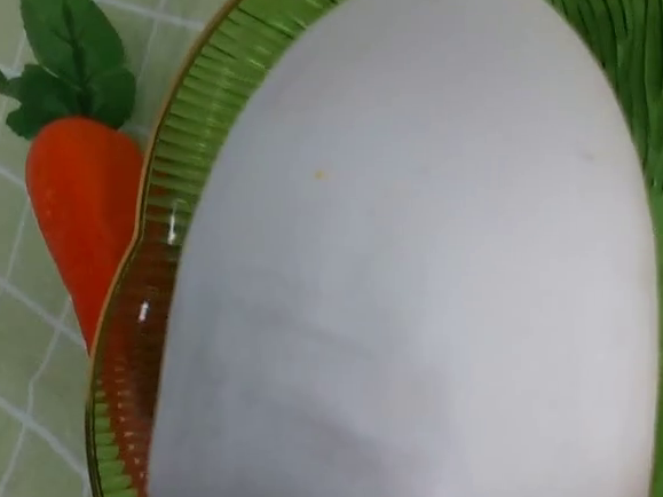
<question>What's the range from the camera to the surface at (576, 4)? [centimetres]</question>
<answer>About 24cm</answer>
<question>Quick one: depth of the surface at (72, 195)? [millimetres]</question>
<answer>About 345mm</answer>
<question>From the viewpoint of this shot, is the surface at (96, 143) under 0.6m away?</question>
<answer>Yes</answer>
